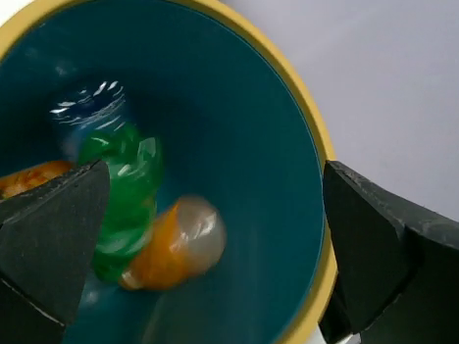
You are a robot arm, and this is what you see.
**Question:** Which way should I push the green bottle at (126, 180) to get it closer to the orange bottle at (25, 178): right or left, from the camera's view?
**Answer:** Left.

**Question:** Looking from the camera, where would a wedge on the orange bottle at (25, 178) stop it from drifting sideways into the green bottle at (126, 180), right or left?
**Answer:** Right.

